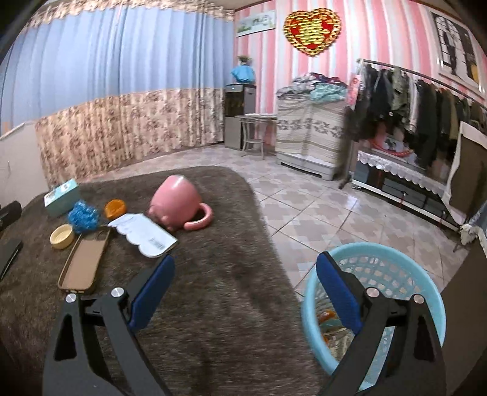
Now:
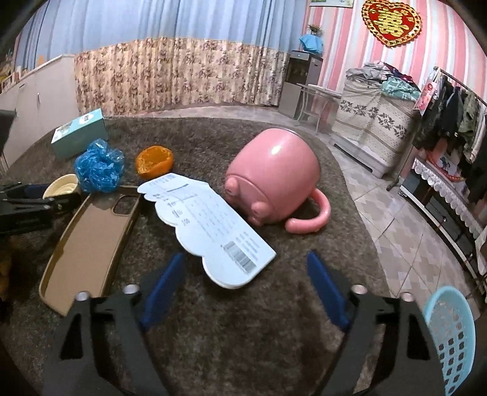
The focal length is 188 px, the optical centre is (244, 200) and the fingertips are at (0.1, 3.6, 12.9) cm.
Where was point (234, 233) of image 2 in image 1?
[154, 234]
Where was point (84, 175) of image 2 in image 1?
[76, 222]
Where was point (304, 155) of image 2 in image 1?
[183, 186]
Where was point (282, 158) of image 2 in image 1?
[174, 191]
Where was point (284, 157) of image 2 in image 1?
[175, 190]
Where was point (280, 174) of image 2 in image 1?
[173, 199]
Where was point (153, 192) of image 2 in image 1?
[116, 223]
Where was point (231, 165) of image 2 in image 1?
[152, 201]
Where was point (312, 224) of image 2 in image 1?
[198, 223]
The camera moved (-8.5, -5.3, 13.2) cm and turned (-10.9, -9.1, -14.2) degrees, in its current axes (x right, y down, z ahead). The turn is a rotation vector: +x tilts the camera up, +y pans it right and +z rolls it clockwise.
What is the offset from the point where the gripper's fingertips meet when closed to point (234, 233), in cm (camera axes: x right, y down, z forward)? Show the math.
Match in image 1: (154, 234)
Lens distortion: small
Without the rotation = (154, 234) rotated by (10.9, 9.1, 14.2) degrees = (188, 179)
Shift in y = 179 − 233 = -54 px
Pixels from centre = 179 − 200 = -21 px
Depth = (focal length × move down − pixels from centre × move ahead) / shift = (188 × (-5.3) − (-21) × 13.2) / (-54) = (-996.4 − (-277.2)) / (-54) = -719.2 / (-54) = 13.3 cm
Right of the camera = (x − centre x) × depth / focal length = (234 − 244) × 13.3 / 188 = -0.7 cm
Down from the camera = (y − centre y) × depth / focal length = (233 − 200) × 13.3 / 188 = 2.3 cm
Offset = (right, down, depth) − fingertips = (-0.7, 2.3, 13.3) − (0.1, 3.6, 12.9) = (-0.8, -1.3, 0.4) cm
Would closing now pinch that exact spot? maybe
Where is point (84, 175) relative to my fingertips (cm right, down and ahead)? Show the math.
Match in image 1: (76, 222)
Lens distortion: too large to triangulate
Depth by eye ≈ 15.2 cm
Right of the camera ≈ -17.8 cm
Down from the camera ≈ -2.8 cm
Offset = (right, down, depth) − fingertips = (-17.8, -2.8, 15.2) − (0.1, 3.6, 12.9) = (-17.9, -6.4, 2.3) cm
Would closing now pinch that exact spot? no
